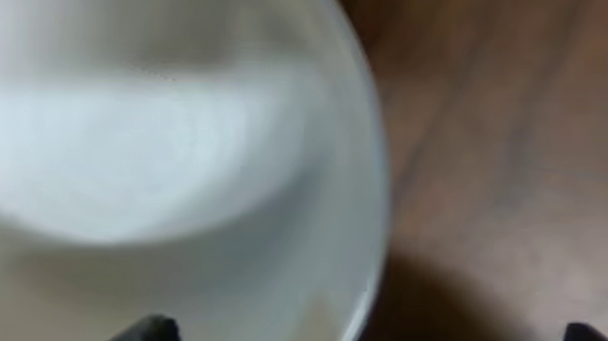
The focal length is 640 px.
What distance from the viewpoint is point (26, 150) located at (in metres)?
0.16

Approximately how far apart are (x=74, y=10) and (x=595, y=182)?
4.91 inches

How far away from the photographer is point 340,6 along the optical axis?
0.14 metres

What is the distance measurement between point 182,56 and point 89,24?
2.2 centimetres

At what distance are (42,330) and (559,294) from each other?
0.12 meters

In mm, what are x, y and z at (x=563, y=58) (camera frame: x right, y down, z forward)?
(58, -25, 136)

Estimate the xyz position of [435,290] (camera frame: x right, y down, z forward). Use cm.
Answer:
(3.3, 2.9, 15.7)

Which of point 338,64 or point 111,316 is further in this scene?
point 111,316

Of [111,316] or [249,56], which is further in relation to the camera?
[111,316]

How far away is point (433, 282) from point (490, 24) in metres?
0.06

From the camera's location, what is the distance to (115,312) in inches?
6.53

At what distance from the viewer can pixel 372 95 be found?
5.65 inches

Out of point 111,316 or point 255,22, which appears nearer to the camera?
point 255,22

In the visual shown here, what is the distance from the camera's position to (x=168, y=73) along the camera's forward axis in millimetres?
147

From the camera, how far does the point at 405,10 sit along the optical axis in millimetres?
137

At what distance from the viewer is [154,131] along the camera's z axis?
15.2cm

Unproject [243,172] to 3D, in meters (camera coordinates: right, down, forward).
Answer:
(-0.014, 0.000, 0.152)

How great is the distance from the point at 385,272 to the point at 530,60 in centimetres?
6.1

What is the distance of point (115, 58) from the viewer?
147 mm

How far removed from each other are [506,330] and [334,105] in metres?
0.07

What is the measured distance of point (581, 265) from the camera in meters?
0.15
